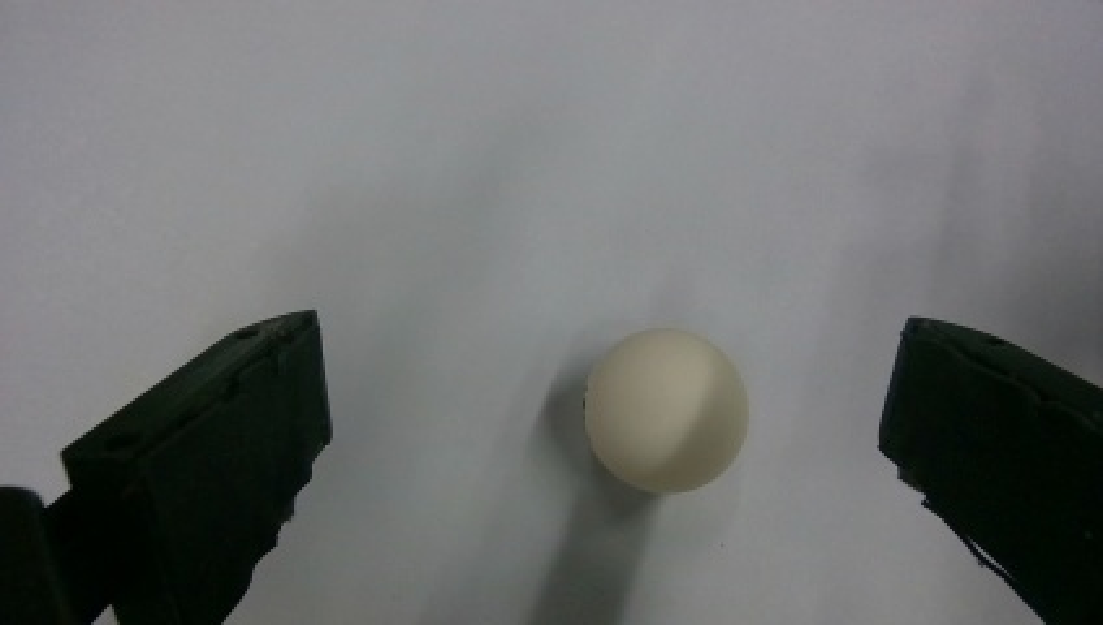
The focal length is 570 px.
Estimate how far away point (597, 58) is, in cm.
20.6
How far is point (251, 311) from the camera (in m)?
0.163
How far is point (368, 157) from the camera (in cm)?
18.5
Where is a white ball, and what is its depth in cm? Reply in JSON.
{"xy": [669, 407], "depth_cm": 12.3}
